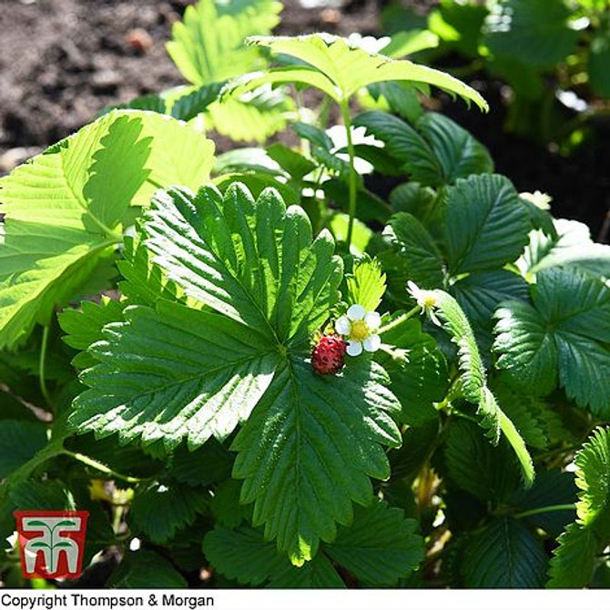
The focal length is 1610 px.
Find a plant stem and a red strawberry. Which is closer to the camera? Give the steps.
Plant stem: pixel (352, 168), depth ≈ 60.2 cm
Red strawberry: pixel (329, 355), depth ≈ 51.9 cm
Compare the depths: 51.9 < 60.2
Closer to the camera: red strawberry
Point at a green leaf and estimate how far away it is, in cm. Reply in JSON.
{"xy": [245, 362], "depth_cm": 52.4}
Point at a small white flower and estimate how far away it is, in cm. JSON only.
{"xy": [360, 330], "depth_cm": 52.4}
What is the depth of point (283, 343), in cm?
53.0
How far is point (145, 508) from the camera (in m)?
0.575
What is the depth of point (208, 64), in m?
0.714
